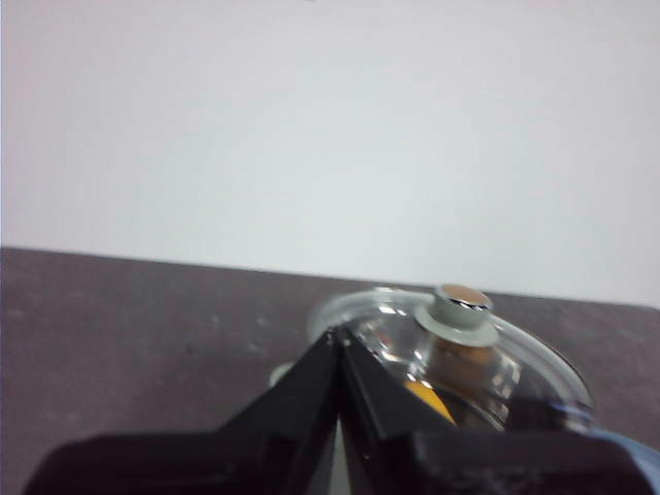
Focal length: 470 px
Input: Give me the range from the camera to the surface at [139, 212]. Use millimetres. Roughly is fine. Just the number.
Output: 760
Input: Give me the range from the camera to the lid at [454, 345]. Use millimetres. Roughly is fine. Just the number.
Output: 360
Input: Give me the range from the camera to the surface at [108, 279]. Use millimetres. Roughly is fine. Just the number.
Output: 692
Input: Give me the range from the camera to the surface at [539, 57]. Use millimetres. Roughly is fine. Just the number.
Output: 800
Input: Give me the range from the camera to the surface at [522, 125]. Use millimetres. Roughly is fine. Just the number.
Output: 847
Input: Give me the range from the camera to the surface at [470, 356]. Use millimetres. Roughly is fine. Just the number.
Output: 370
